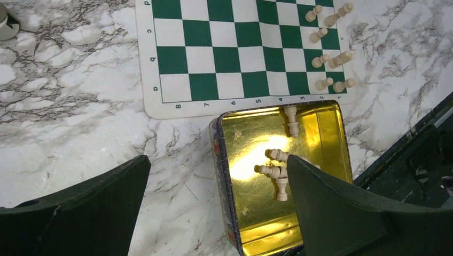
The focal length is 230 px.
[INFO] fingertips to the gold tin at (249, 132): 17.5cm
[INFO] jaw tips to the board at (228, 52) forward along the gripper's axis: 21.0cm
[INFO] the pale pawn at (321, 84) forward offset from the jaw tips along the gripper's pointing direction: 20.1cm
[INFO] the pale pawn at (321, 84) left or right of hand: Right
